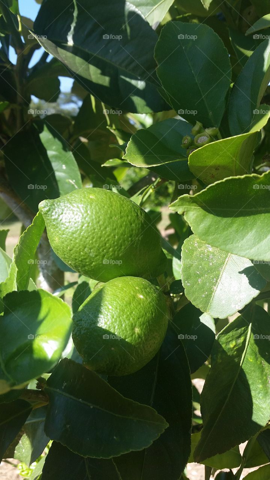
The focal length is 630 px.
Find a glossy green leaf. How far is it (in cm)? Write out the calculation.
Pixel: (96, 415)
Opposite edges: (44, 388), (151, 442)
Apparent span = √((151 − 44)² + (442 − 388)²) = 120 px
Actual span ≈ 7.2 cm
Distance from the camera = focal length × actual span / apparent span = 630 × 7.2 / 120 = 37.8 cm
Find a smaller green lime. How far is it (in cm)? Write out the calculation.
Pixel: (121, 325)
Opposite edges: (88, 368), (153, 284)
Apparent span = √((153 − 88)² + (368 − 284)²) = 106 px
Actual span ≈ 6.2 cm
Distance from the camera = focal length × actual span / apparent span = 630 × 6.2 / 106 = 36.8 cm
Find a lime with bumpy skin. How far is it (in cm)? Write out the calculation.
Pixel: (103, 235)
Opposite edges: (39, 206), (165, 262)
Apparent span = √((165 − 39)² + (262 − 206)²) = 138 px
Actual span ≈ 8.7 cm
Distance from the camera = focal length × actual span / apparent span = 630 × 8.7 / 138 = 39.7 cm
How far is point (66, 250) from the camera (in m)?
0.394
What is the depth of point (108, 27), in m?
0.496
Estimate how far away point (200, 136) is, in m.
0.417
